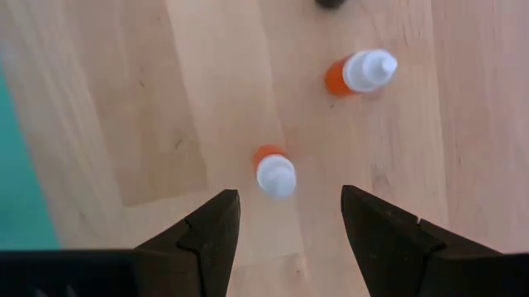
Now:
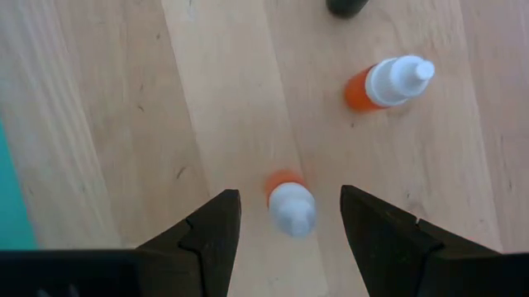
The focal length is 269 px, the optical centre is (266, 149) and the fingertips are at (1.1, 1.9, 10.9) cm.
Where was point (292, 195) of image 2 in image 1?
[277, 165]
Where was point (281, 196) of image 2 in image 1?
[267, 167]
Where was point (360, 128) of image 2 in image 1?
[338, 109]
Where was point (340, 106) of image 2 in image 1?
[321, 89]
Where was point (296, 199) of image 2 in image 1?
[280, 169]
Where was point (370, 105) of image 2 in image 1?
[347, 90]
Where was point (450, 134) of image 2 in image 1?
[414, 117]
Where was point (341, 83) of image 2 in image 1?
[323, 69]
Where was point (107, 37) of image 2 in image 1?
[108, 17]
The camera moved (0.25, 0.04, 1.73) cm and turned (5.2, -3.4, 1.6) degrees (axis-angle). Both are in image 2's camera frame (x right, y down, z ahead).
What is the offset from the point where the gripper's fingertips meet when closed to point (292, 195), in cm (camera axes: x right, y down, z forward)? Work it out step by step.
Match in image 1: (277, 165)
Lens distortion: small
Corrected for the turn = (277, 165) rotated by (-5.2, 3.4, -1.6) degrees = (294, 189)
Parallax in y = 189 - 195 = -6 px, too small to triangulate
Estimated depth ≈ 9.4 cm
Right of the camera = (x - centre x) · depth / focal length = (292 - 266) · 9.4 / 269 = 0.9 cm
Down from the camera = (y - centre y) · depth / focal length = (195 - 149) · 9.4 / 269 = 1.6 cm
Offset = (right, down, depth) - fingertips = (0.9, 1.6, 9.4) - (1.1, 1.9, 10.9) = (-0.2, -0.3, -1.5) cm
Is that point where the fingertips would close? yes
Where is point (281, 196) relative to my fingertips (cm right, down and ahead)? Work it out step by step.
Match in image 1: (267, 167)
Lens distortion: small
Corrected for the turn = (267, 167) rotated by (-5.2, 3.4, -1.6) degrees = (284, 192)
Parallax in y = 192 - 196 = -4 px, too small to triangulate
Estimated depth ≈ 9.5 cm
Right of the camera = (x - centre x) · depth / focal length = (281 - 266) · 9.5 / 269 = 0.5 cm
Down from the camera = (y - centre y) · depth / focal length = (196 - 149) · 9.5 / 269 = 1.7 cm
Offset = (right, down, depth) - fingertips = (0.5, 1.7, 9.5) - (1.1, 1.9, 10.9) = (-0.6, -0.2, -1.4) cm
Is that point where the fingertips would close? yes
